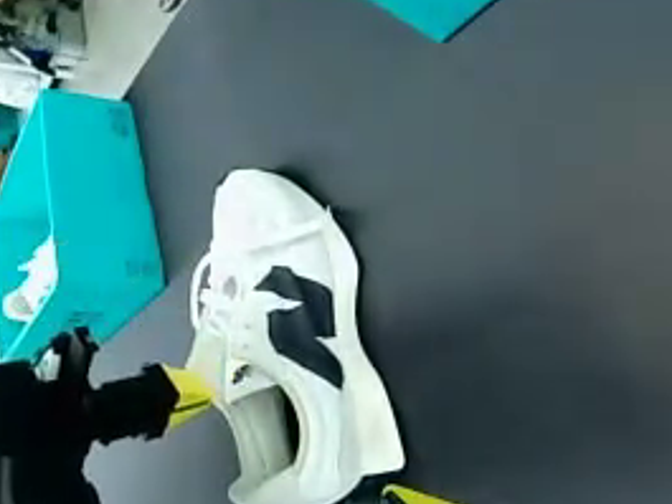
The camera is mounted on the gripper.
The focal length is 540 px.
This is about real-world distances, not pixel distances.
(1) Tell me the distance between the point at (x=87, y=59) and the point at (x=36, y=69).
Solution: 38.6 cm
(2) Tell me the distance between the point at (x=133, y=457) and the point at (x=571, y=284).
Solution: 61.4 cm
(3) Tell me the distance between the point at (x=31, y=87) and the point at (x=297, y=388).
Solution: 357.8 cm
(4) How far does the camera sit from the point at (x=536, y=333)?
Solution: 31.7 cm
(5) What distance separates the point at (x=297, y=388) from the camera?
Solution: 34.7 cm
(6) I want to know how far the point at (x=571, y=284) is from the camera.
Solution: 30.3 cm
